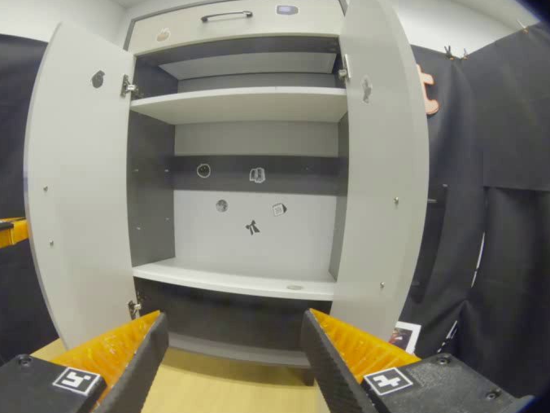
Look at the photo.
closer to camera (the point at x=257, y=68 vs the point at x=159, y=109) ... the point at x=159, y=109
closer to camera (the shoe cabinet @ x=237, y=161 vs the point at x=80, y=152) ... the point at x=80, y=152
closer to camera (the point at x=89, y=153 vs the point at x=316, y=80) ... the point at x=89, y=153
